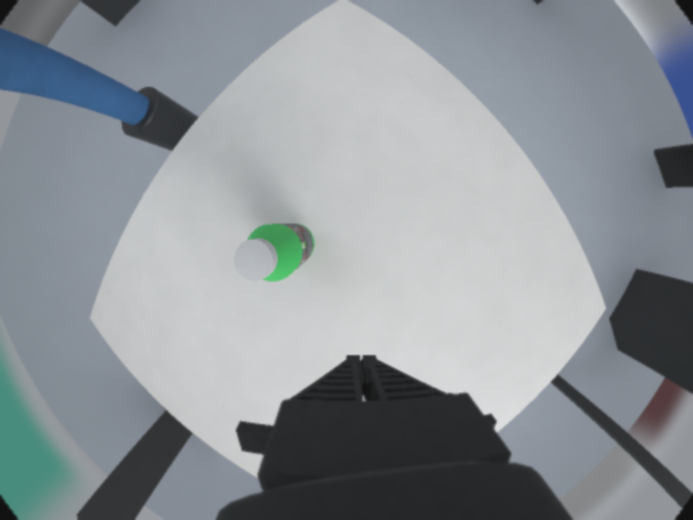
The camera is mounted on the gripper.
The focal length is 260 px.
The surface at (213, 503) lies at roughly 1437 mm from the camera.
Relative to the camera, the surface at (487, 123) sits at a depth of 297 mm.
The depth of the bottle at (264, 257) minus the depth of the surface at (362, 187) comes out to -137 mm.
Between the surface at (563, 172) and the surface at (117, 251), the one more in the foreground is the surface at (117, 251).
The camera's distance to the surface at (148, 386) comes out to 365 mm.
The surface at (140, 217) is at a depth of 319 mm.
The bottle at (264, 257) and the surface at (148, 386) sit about 459 mm from each other.
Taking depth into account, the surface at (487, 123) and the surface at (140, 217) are 546 mm apart.
